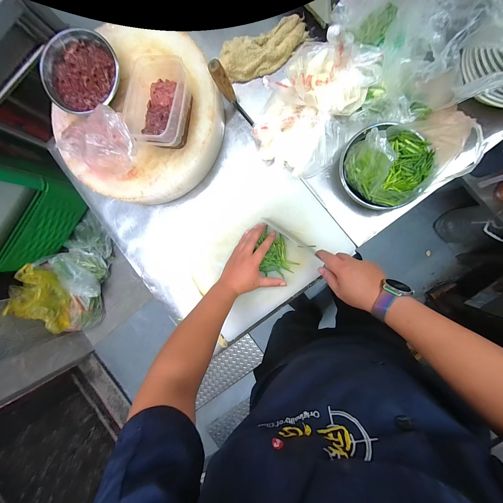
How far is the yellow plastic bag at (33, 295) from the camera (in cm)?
125.7
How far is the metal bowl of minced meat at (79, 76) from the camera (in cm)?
51.1
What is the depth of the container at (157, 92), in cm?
48.5
